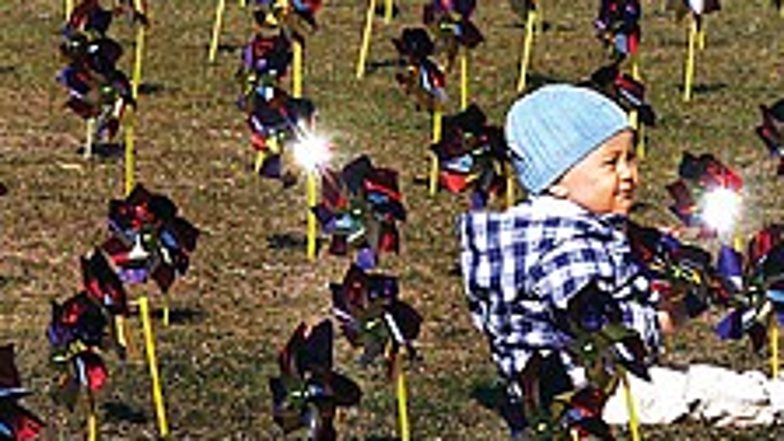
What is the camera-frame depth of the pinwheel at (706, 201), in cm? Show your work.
Edge pixels: (706, 152), (706, 236)
Real span parallel to the image plane ≈ 27.5 cm
Span in pixels = 236 - 152 = 84 px
Focal length ≈ 3170 px
Depth = focal length · real span / span in pixels = 3170 · 27.5 / 84 = 1037.8 cm
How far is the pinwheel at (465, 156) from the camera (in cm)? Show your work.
Edge pixels: (471, 104), (471, 207)
Real span parallel to the image plane ≈ 37.3 cm
Span in pixels = 207 - 104 = 103 px
Depth = focal length · real span / span in pixels = 3170 · 37.3 / 103 = 1148.0 cm
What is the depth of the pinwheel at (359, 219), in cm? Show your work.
Edge pixels: (361, 155), (362, 268)
Real span parallel to the image plane ≈ 36.5 cm
Span in pixels = √((362 - 361)² + (268 - 155)²) = 113 px
Depth = focal length · real span / span in pixels = 3170 · 36.5 / 113 = 1023.9 cm
